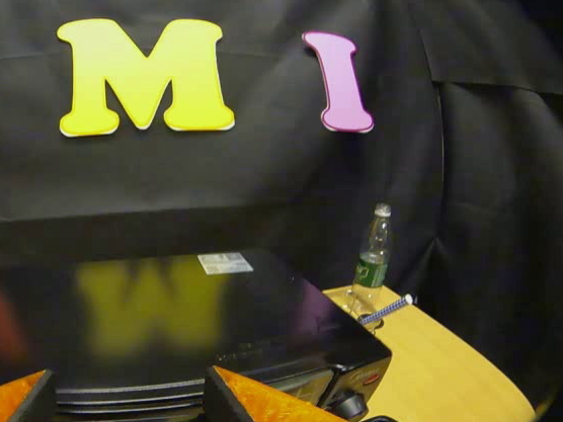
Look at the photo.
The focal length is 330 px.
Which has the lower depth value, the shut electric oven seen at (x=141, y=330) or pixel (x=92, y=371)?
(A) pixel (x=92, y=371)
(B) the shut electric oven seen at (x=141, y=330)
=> A
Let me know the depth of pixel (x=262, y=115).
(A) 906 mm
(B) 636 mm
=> B
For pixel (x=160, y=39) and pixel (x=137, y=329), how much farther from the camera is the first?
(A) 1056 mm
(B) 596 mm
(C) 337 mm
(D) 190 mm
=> C
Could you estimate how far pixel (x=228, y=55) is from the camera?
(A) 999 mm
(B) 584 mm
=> B
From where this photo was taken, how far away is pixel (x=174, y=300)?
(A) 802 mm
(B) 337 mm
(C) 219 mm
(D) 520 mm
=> C
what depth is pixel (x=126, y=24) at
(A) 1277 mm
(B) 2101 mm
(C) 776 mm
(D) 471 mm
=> D
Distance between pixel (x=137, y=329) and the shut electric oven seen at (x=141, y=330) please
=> 3 mm
